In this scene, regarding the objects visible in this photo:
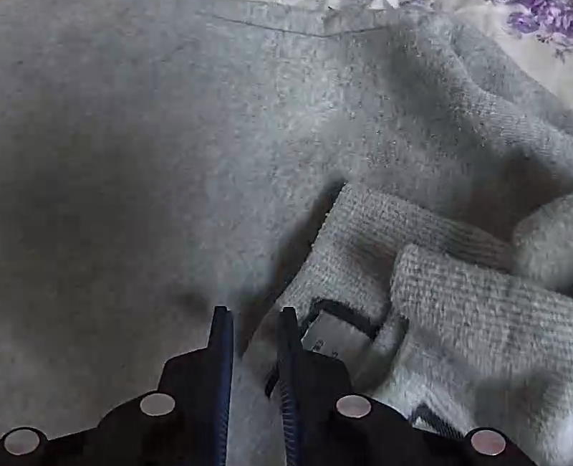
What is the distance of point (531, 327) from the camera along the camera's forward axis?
0.089 metres

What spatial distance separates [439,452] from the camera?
71 millimetres

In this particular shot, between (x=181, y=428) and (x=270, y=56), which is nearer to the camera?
(x=181, y=428)

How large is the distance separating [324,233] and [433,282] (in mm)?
43

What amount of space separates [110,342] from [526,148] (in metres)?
0.145

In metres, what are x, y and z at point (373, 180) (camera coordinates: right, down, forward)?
(0.029, -0.017, 0.145)

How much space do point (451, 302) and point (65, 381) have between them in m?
0.120

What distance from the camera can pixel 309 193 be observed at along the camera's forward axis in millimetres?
149

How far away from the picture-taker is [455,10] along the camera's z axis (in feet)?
0.641

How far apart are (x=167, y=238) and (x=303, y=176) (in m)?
0.051

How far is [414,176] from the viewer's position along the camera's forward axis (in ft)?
0.462

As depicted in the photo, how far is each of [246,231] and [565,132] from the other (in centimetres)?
11.3

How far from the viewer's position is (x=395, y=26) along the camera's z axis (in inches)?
5.58

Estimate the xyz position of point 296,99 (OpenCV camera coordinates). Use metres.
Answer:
(0.004, -0.048, 0.154)

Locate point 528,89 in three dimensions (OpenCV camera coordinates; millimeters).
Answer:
(87, -49, 133)

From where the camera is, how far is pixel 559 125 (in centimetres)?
12.5

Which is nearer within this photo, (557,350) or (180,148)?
(557,350)

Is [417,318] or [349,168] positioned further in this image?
[349,168]

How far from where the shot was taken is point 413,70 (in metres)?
0.138

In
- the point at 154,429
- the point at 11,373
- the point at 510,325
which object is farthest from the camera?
the point at 11,373

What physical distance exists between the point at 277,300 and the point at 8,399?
0.319 feet

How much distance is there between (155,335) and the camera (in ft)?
0.447

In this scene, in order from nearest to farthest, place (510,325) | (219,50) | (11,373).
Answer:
(510,325) < (11,373) < (219,50)
